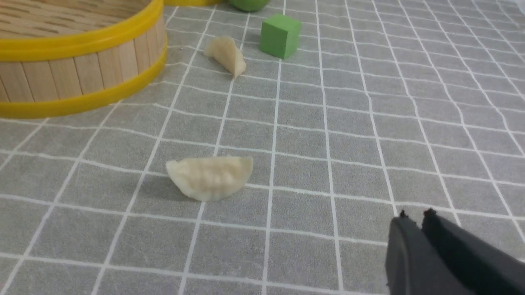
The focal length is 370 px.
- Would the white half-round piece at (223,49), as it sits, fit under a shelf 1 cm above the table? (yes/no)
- No.
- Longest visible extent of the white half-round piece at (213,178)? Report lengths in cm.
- 5.3 cm.
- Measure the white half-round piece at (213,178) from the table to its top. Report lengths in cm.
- 2.3 cm.
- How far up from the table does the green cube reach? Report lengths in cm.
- 3.8 cm.
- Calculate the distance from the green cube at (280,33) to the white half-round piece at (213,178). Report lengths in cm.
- 21.9 cm.
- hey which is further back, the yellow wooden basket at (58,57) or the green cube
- The green cube.
